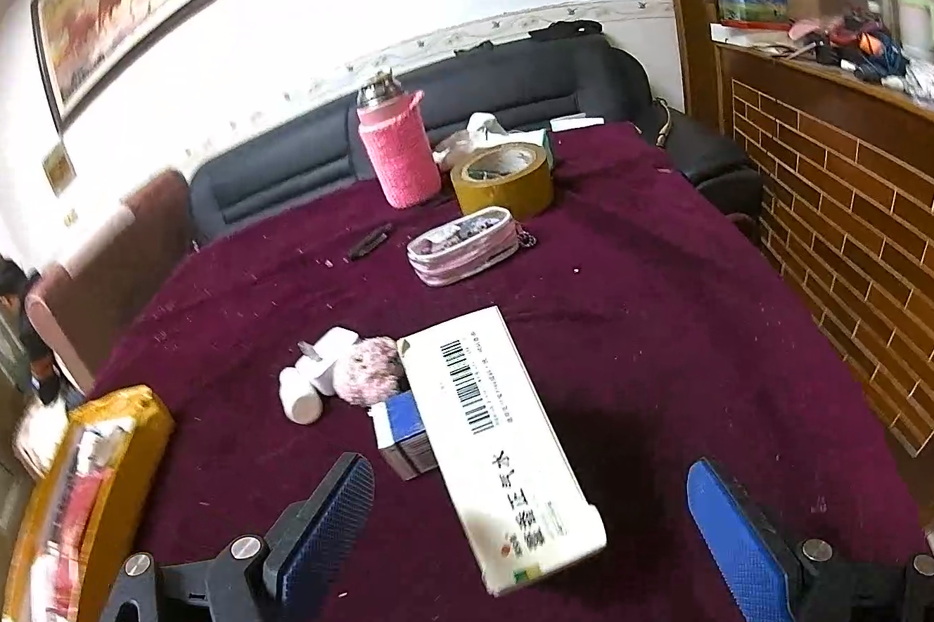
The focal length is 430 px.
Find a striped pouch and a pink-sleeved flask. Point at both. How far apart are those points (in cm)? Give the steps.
Striped pouch: pixel (461, 246), depth ≈ 36.1 cm
Pink-sleeved flask: pixel (394, 149), depth ≈ 47.4 cm
Difference in the image plane ≈ 18.5 cm
Depth difference = 47.4 - 36.1 = 11.3 cm
Total distance = sqrt(difference in the image plane^2 + depth difference^2) = sqrt(18.5^2 + 11.3^2) = 21.7 cm
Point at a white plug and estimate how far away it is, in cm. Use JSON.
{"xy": [328, 352], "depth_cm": 30.4}
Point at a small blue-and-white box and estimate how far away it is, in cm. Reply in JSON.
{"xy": [402, 432], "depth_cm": 22.2}
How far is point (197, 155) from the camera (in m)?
1.411
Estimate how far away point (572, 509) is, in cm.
13.7
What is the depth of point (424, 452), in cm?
23.0
